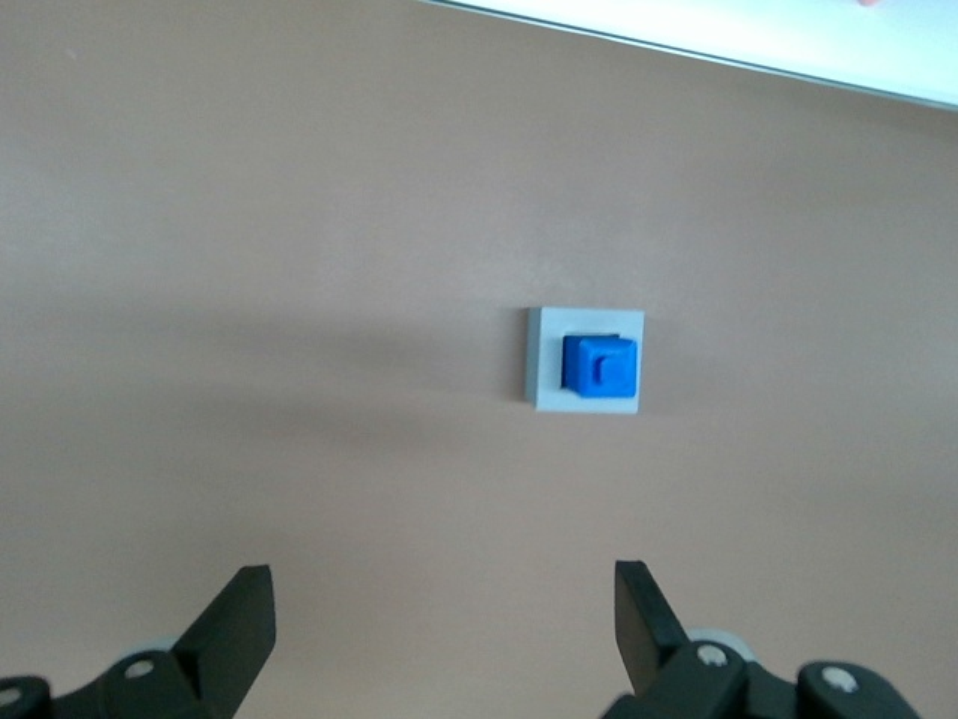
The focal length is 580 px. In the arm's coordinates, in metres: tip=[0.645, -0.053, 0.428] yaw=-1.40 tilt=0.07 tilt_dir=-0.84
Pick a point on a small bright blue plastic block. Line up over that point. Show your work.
Small bright blue plastic block: pixel (600, 366)
Where the gripper would land: (453, 375)
Error right in the picture ≈ 0.121 m
Error up in the picture ≈ 0.018 m
Picture right, in the arm's axes = (cos(yaw), sin(yaw)) = (cos(-1.40), sin(-1.40)) = (0.170, -0.985)
Picture up, in the arm's axes = (-sin(yaw), cos(yaw)) = (0.985, 0.170)
Move = error right × picture right + error up × picture up = 0.121 × (0.170, -0.985) + 0.018 × (0.985, 0.170) = (0.038, -0.116) m
Goal = tip + move = (0.645, -0.053) + (0.038, -0.116) = (0.683, -0.169) m
Length of the move = √(0.038² + (-0.116)²) = 0.122 m
Lined up before moving (within 0.02 m)? 0.122 ≥ 0.02, so no
